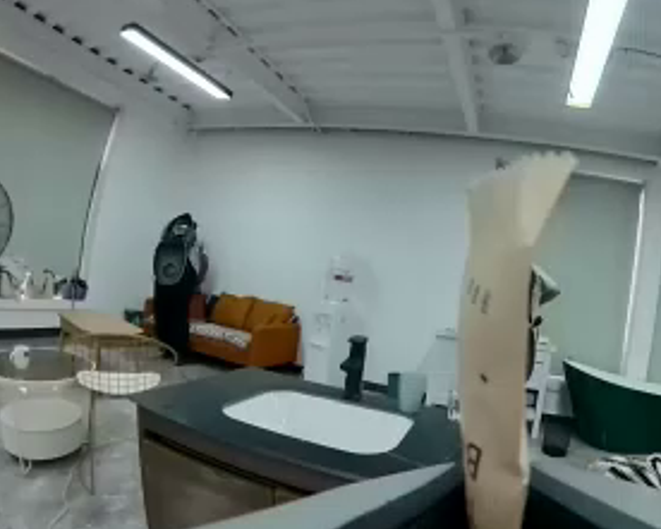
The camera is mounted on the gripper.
is the camera less than 20 ft away from the surface at x=379, y=75

yes

Can you tell how far the surface at x=365, y=245 is from the camera? Use feet.

12.9

Find the distance between the surface at x=310, y=252 and the camera. Use feet.

13.9

What's the camera depth reading for the surface at x=441, y=300? Use feet.

11.5

What's the camera-distance offset of the surface at x=195, y=113 beyond the surface at x=374, y=32? Use feet.

8.7

